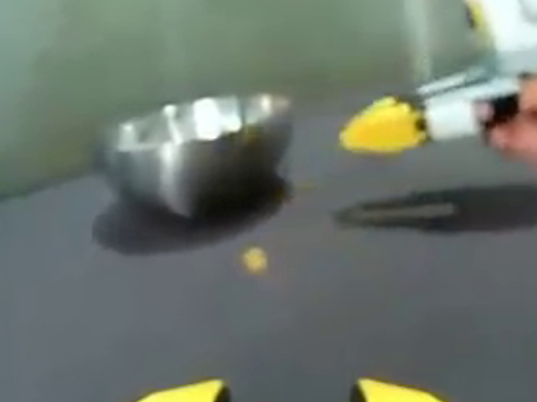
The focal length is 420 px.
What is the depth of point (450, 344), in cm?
19.4
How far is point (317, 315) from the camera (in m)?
0.236
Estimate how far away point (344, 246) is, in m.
0.303
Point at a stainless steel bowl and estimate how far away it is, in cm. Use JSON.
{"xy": [198, 157], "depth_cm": 30.7}
